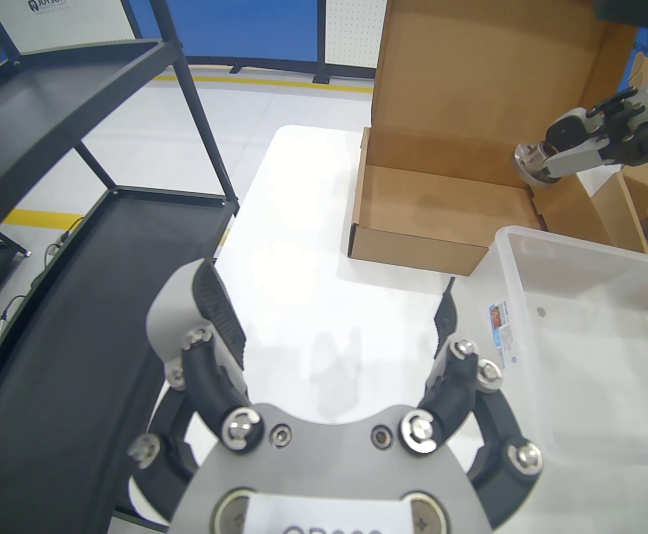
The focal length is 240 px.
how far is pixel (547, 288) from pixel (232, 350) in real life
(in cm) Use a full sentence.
The segment joining pixel (232, 350) and pixel (547, 288) has a length of 34.0 centimeters.
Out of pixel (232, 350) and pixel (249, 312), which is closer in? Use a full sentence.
Between pixel (232, 350) and pixel (249, 312), the lens is nearest to pixel (232, 350).
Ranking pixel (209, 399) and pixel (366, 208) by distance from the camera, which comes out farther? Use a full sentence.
Given pixel (209, 399) and pixel (366, 208), the farther one from the lens is pixel (366, 208).
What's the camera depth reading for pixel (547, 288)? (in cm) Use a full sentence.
The camera sees pixel (547, 288) at a depth of 26.1 centimeters.
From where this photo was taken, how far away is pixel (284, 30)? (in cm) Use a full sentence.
Pixel (284, 30) sits 138.0 centimeters from the camera.
